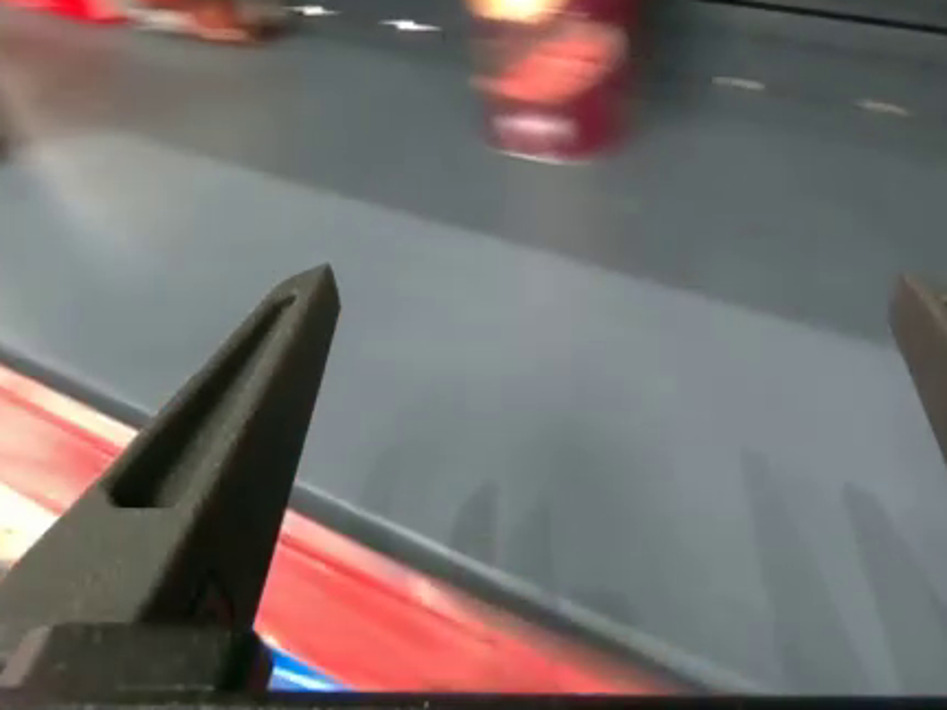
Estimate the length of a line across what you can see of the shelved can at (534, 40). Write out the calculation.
True size ≈ 7.5 cm
Edge pixels: (475, 40), (629, 40)
Size in pixels = 629 − 475 = 154 px
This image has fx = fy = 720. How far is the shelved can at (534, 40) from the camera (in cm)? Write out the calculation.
Depth = focal length × true size / size in pixels = 720 × 7.5 / 154 = 35.1 cm
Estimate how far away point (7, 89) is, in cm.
43.9
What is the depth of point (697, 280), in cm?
29.7
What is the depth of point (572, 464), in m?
0.23
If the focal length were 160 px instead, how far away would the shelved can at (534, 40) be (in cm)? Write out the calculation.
Depth = focal length × true size / size in pixels = 160 × 7.5 / 154 = 7.8 cm
